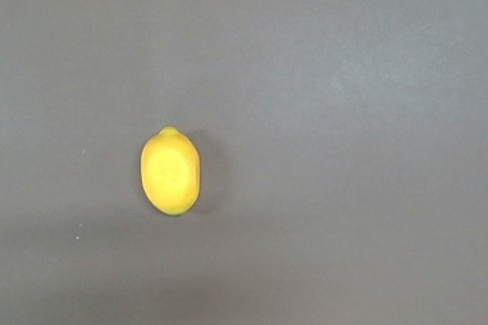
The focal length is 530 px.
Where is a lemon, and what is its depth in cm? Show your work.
Location: (168, 157)
Edge pixels: (170, 127), (170, 215)
Span in the image = 215 - 127 = 88 px
True span ~ 9.0 cm
Depth = focal length * true span / span in the image = 530 * 9.0 / 88 = 54.2 cm
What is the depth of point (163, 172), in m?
0.529
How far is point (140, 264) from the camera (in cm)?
59.7
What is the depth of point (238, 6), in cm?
55.6
